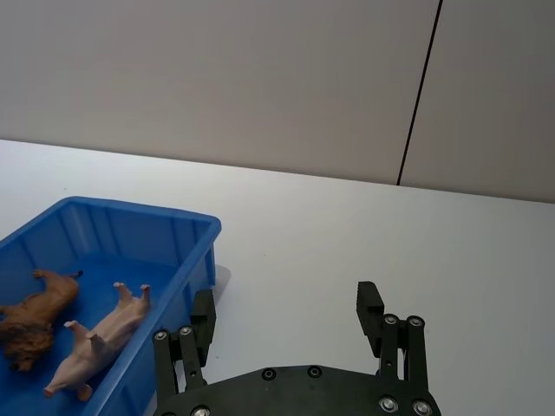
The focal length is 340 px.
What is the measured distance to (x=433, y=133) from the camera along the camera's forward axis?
512 mm

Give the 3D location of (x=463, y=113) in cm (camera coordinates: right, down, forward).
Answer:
(27.0, -13.7, 48.8)

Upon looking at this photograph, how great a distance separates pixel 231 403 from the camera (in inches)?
4.07

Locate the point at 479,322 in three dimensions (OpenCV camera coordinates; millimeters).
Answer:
(199, 112, 331)

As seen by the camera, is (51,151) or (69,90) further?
(51,151)

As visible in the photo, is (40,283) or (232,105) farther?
(232,105)

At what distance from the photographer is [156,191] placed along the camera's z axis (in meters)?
0.523

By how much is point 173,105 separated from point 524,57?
1.684ft

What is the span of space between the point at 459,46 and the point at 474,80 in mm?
51

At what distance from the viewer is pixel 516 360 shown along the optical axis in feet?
0.972

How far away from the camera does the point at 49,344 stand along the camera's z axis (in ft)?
0.876

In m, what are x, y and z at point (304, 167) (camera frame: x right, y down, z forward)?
(0.049, -0.070, 0.588)

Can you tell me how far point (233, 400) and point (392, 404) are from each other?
48mm

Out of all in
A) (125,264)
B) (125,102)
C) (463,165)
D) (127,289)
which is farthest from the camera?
(125,102)

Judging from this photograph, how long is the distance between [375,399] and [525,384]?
263 mm

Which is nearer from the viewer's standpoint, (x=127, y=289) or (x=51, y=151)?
(x=127, y=289)

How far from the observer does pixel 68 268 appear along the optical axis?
0.368 meters

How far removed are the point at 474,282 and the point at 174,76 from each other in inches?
20.32

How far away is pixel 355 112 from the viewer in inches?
20.45

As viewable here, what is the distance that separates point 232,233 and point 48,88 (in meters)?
0.463

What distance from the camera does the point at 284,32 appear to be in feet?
1.581

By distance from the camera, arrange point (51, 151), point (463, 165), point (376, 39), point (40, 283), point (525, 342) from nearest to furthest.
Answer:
point (525, 342)
point (40, 283)
point (376, 39)
point (463, 165)
point (51, 151)

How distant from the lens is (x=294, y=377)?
0.110 metres
